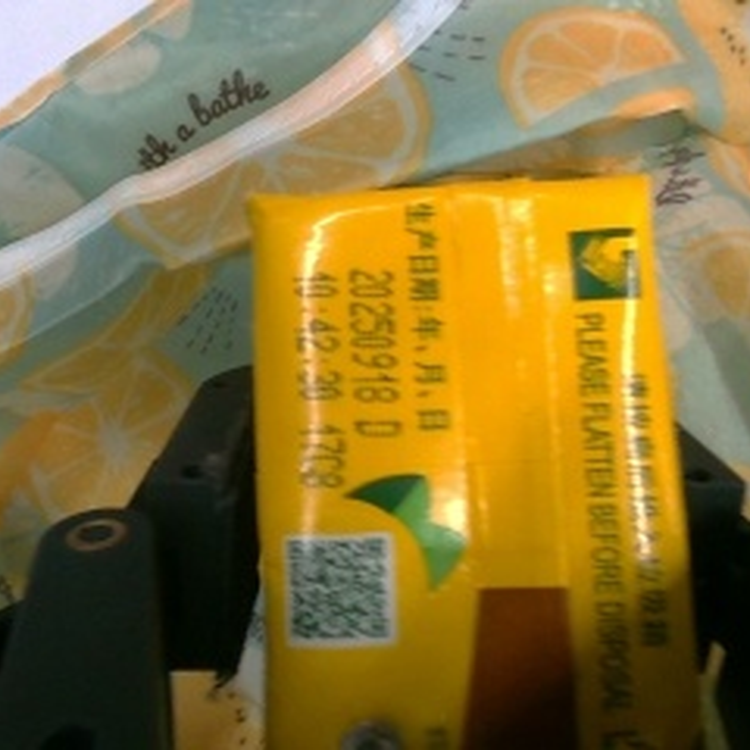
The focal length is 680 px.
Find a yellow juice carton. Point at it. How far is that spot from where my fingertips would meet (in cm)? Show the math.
Where the fingertips would meet: at (411, 420), depth ≈ 11.4 cm
Yellow juice carton: at (479, 617), depth ≈ 6.7 cm
Forward = object depth - fingertip depth = 6.7 - 11.4 = -4.7 cm
Right of the fingertips ≈ 0.3 cm
Down from the fingertips ≈ 1.7 cm
Distance = √(forward² + right² + down²) = √((-4.7)² + 0.3² + 1.7²) = 5.0 cm
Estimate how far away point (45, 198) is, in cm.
11.4
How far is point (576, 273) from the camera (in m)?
0.071
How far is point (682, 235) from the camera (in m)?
0.120
